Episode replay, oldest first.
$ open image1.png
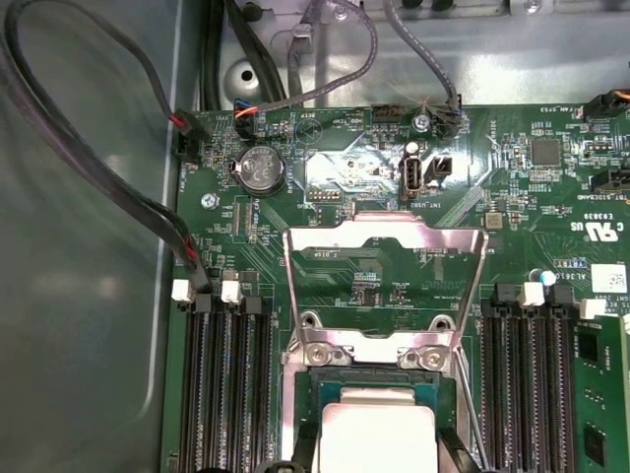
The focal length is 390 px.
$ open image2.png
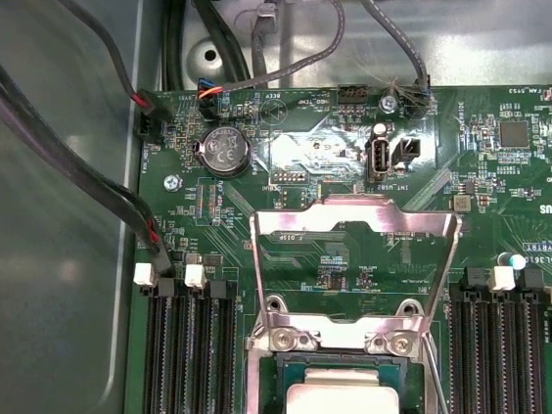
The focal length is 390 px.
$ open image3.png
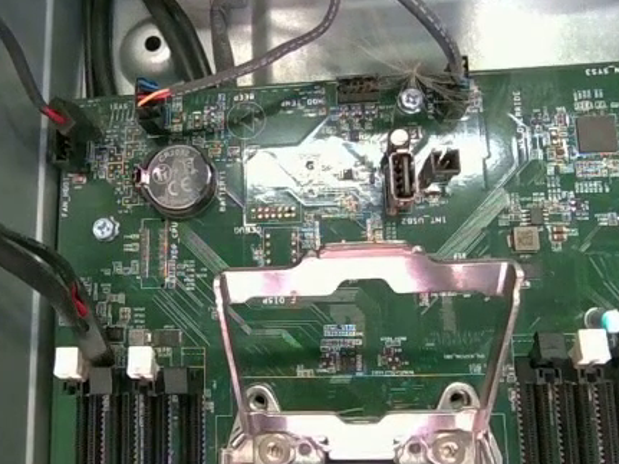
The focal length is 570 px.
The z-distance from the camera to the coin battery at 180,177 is 7 inches.
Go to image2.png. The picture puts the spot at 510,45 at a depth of 7 inches.
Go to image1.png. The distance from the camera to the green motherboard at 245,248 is 7 inches.
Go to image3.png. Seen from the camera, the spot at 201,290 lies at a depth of 7 inches.
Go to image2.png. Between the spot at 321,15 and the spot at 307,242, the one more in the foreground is the spot at 307,242.
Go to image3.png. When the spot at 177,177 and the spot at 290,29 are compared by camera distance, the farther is the spot at 290,29.
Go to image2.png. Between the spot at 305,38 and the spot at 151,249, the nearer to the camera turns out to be the spot at 151,249.
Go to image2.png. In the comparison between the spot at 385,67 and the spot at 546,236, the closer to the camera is the spot at 546,236.
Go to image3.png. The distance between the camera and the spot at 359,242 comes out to 7 inches.
